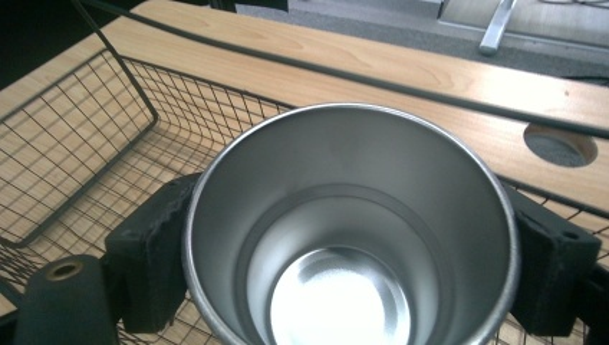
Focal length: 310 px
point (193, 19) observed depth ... 42.8 centimeters
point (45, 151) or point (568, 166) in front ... point (568, 166)
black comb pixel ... no black comb in this image
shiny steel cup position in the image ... (343, 237)
